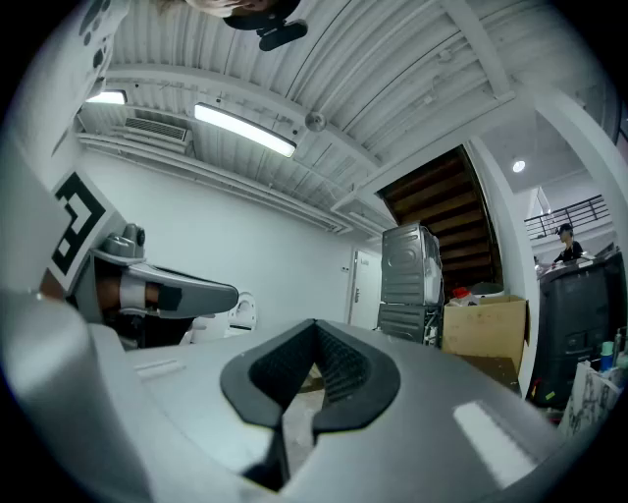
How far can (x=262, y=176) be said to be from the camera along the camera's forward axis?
224.4cm

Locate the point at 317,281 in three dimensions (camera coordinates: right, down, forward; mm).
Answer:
(10, 645, 2721)

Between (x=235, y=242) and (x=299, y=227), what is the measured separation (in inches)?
45.85

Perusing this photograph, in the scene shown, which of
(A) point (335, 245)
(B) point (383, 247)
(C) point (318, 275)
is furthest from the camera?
(A) point (335, 245)

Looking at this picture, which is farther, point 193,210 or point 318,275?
point 318,275

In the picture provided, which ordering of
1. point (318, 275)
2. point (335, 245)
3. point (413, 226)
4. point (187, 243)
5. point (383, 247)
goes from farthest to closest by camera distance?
point (335, 245)
point (318, 275)
point (187, 243)
point (383, 247)
point (413, 226)

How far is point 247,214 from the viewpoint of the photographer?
2305 millimetres

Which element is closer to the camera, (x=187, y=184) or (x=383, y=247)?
(x=383, y=247)

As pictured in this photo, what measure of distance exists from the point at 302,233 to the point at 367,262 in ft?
5.845

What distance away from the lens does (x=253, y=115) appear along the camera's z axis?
50.17 inches

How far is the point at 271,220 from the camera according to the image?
250.0cm

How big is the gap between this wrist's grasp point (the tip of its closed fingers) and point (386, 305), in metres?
1.552

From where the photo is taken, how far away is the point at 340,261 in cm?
309.5

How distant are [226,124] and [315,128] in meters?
0.895

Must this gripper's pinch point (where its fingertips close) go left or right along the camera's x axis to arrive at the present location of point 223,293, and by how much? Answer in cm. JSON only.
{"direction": "left", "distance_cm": 8.1}

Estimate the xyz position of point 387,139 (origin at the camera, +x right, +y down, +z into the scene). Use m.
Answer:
(0.806, -1.230, 1.389)

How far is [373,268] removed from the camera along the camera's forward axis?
139.81 inches

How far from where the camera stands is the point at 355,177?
2039mm

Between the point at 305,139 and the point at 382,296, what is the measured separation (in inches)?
79.05

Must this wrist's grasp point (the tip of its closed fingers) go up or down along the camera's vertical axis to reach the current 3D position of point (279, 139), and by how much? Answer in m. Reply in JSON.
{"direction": "up", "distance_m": 1.124}

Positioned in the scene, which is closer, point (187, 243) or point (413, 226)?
point (413, 226)

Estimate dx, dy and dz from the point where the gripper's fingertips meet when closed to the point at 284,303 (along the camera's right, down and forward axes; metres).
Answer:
(-0.534, 0.871, 2.212)

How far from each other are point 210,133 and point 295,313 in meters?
3.041

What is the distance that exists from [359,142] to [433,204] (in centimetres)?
130.6

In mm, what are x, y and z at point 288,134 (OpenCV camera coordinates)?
(-336, -1357, 1511)

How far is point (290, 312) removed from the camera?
2.340 metres

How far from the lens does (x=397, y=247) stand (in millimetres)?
1447
